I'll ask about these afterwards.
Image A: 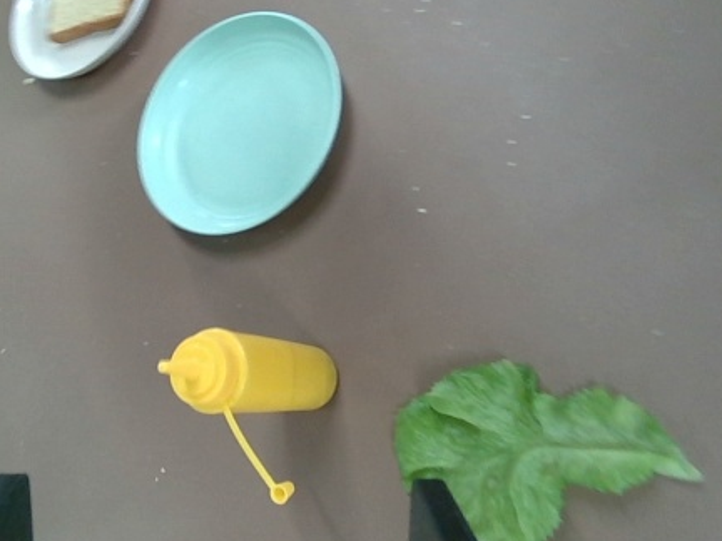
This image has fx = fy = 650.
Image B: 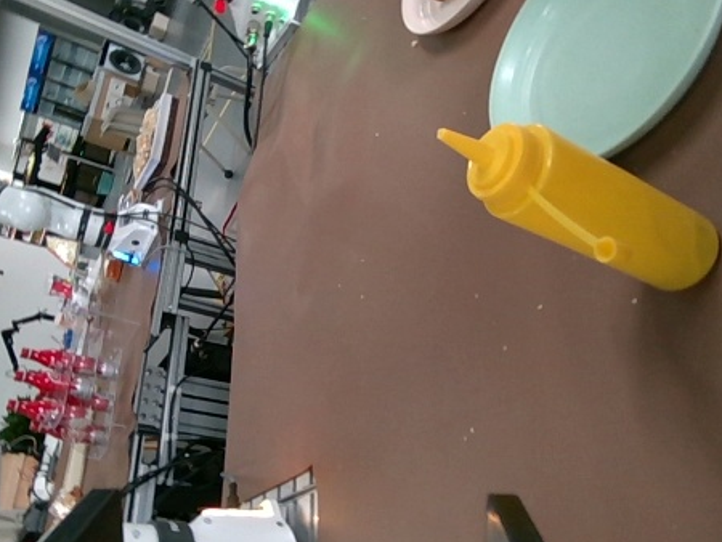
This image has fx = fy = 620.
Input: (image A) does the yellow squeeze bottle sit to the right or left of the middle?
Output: left
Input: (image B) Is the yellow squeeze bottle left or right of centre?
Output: right
